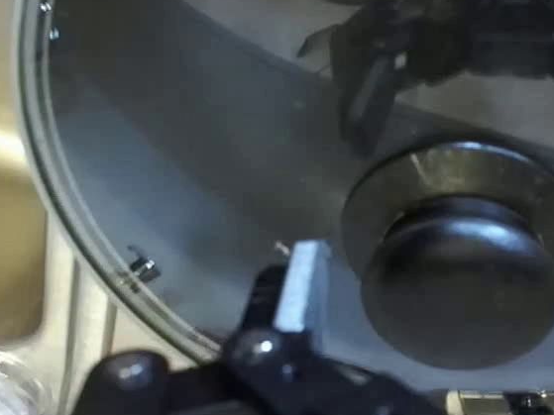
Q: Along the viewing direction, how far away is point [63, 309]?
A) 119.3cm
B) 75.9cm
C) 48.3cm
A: C) 48.3cm
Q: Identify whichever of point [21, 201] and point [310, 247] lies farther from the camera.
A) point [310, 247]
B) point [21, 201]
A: B) point [21, 201]
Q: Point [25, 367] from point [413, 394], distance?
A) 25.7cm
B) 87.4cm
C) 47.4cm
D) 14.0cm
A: C) 47.4cm
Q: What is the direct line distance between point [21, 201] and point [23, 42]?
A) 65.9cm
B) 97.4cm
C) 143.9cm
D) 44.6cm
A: D) 44.6cm
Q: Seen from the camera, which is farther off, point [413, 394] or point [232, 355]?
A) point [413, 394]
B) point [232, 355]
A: B) point [232, 355]
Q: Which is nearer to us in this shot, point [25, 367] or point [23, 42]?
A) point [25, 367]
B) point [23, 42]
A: B) point [23, 42]
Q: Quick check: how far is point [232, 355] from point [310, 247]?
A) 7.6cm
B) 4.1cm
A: B) 4.1cm
